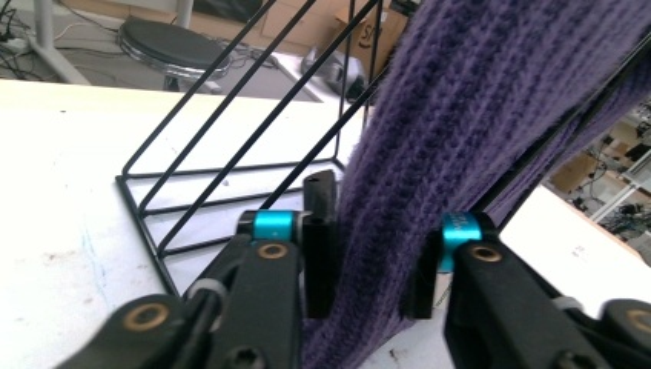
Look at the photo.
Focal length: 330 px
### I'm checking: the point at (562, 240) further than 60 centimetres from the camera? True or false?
False.

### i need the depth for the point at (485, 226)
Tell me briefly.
Close to 8.0 centimetres.

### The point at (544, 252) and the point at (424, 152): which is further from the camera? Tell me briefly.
The point at (544, 252) is the farther one.

